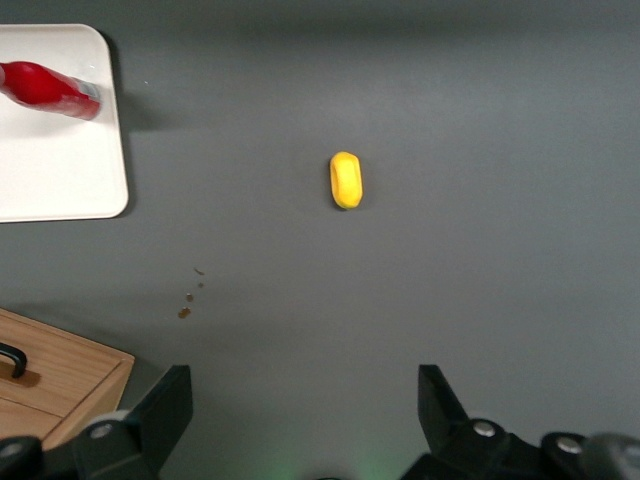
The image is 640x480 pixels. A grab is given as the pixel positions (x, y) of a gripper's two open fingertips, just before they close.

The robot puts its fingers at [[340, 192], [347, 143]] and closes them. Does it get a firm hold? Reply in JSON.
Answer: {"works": false, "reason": "finger_hits_object"}

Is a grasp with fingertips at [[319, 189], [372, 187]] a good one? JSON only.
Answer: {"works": true}

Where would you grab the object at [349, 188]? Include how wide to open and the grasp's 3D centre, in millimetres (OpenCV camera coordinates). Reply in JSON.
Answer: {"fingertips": [[324, 182], [365, 178]], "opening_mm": 61, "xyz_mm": [31, -90, 577]}

